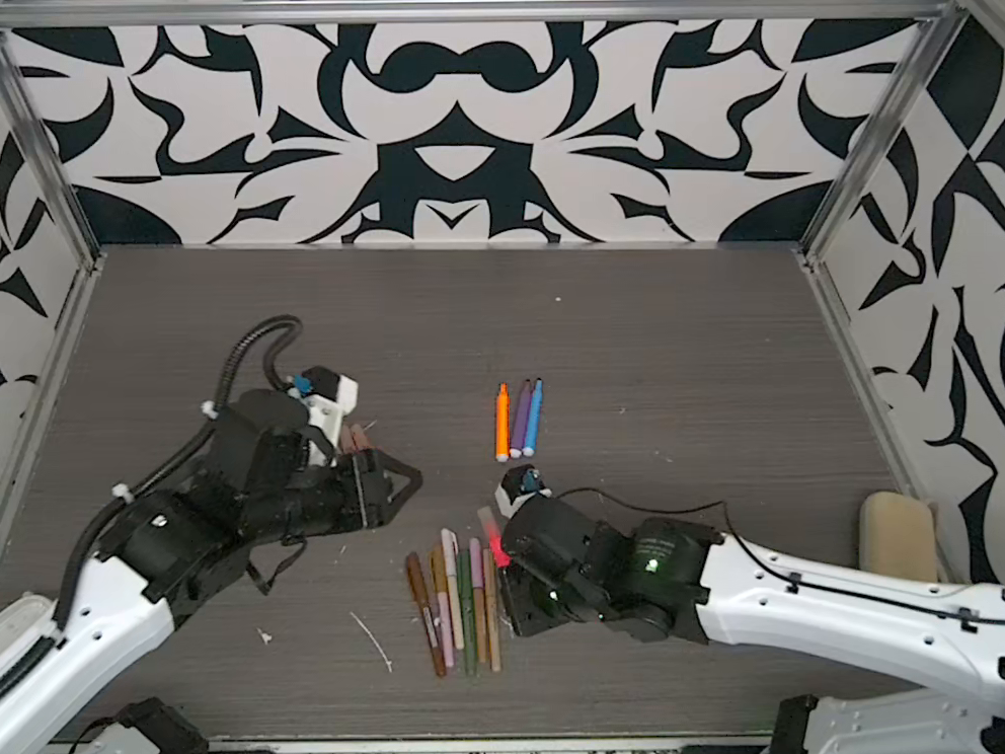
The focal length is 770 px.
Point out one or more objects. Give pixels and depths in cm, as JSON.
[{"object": "blue highlighter pen", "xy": [536, 406], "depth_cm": 102.9}, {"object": "purple highlighter pen", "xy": [520, 421], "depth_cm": 101.6}, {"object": "orange highlighter pen", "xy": [503, 393], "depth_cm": 104.6}]
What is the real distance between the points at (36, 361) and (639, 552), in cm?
94.4
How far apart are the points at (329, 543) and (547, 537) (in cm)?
38.9
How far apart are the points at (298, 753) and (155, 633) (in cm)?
37.3
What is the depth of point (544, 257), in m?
1.261
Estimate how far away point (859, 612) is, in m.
0.484
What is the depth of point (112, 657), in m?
0.490
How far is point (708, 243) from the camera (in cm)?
128.1
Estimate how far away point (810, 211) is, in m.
1.222
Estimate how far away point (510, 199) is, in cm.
121.5
